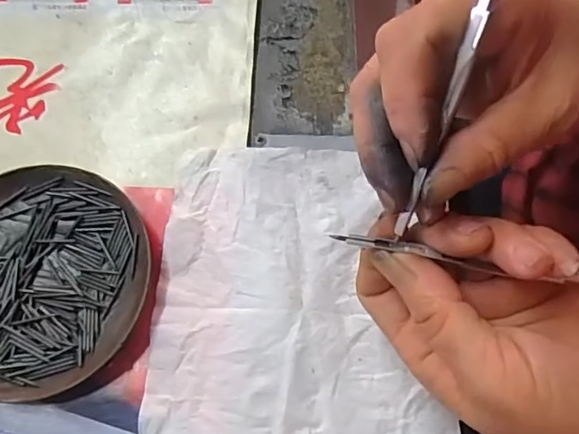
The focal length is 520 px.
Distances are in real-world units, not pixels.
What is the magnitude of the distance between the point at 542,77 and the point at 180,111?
0.646 ft

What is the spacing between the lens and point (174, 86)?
0.311 metres

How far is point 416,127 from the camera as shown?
0.170m

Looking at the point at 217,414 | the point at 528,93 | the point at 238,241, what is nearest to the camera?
the point at 528,93

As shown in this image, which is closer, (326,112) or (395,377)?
(395,377)

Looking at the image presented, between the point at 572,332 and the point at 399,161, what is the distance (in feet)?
0.307

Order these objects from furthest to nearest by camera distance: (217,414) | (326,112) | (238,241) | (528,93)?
1. (326,112)
2. (238,241)
3. (217,414)
4. (528,93)

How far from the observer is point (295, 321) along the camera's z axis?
257mm

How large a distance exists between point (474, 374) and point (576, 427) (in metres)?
0.034

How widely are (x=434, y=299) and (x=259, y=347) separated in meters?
0.098

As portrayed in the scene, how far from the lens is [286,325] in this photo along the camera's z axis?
257 mm

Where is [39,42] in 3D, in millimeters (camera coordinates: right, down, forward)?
(-158, -111, 324)

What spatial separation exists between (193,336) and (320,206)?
92 millimetres

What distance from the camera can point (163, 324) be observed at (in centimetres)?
26.6

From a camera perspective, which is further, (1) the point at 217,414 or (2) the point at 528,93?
(1) the point at 217,414

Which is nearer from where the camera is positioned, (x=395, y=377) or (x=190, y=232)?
(x=395, y=377)

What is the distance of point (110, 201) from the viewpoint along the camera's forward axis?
27.8cm

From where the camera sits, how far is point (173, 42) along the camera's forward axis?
12.62 inches

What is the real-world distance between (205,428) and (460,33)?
0.200m

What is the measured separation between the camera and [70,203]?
0.280 meters

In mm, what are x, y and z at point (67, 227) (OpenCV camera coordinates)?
(-119, 5, 279)

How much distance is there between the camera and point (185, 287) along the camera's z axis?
27.3cm

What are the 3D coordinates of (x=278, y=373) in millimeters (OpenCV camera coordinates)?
(-6, 74, 252)
